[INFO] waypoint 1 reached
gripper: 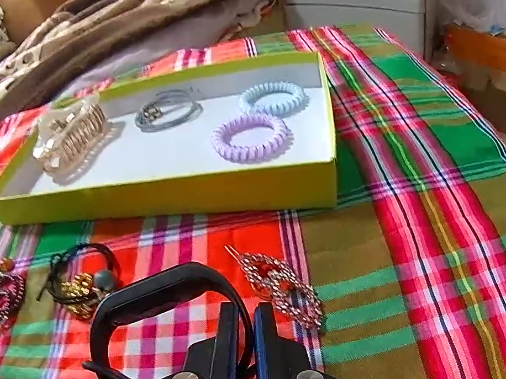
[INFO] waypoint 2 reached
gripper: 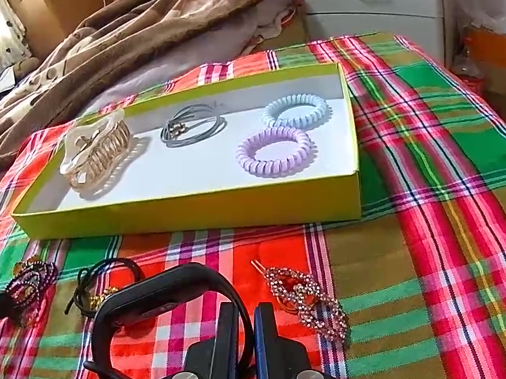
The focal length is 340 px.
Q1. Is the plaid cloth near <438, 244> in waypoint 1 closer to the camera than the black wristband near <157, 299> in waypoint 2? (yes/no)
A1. No.

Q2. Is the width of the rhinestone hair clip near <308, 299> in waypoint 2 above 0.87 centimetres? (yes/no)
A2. Yes.

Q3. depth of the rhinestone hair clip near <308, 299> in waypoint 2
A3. Around 15.9 centimetres.

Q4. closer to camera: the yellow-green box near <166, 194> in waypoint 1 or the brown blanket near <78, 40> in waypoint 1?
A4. The yellow-green box.

